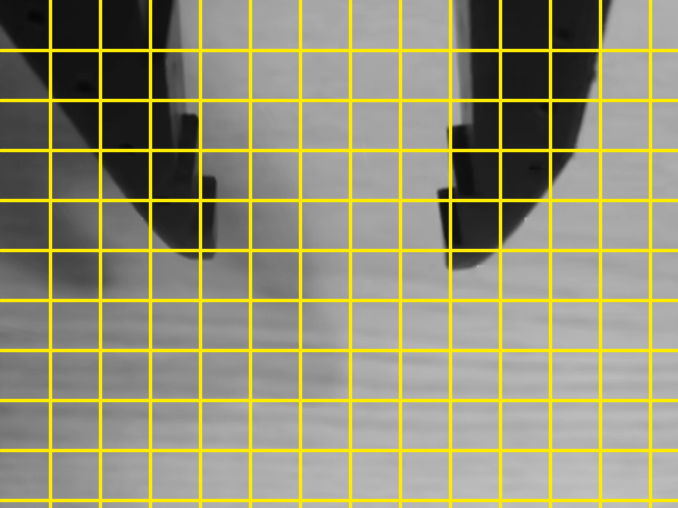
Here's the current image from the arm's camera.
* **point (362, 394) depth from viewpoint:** 16.4 centimeters
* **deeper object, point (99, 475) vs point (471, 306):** point (471, 306)
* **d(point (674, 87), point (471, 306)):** 10.7 centimeters
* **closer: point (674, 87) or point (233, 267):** point (233, 267)
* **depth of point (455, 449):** 16.5 centimeters
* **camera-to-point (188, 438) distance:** 15.5 centimeters
